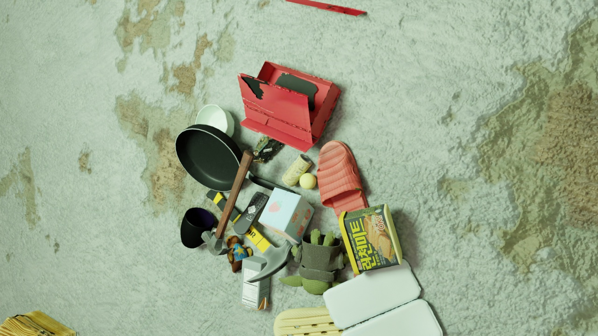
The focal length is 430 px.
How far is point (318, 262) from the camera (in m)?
0.959
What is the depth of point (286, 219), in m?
0.977
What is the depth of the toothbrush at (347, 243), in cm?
96.9
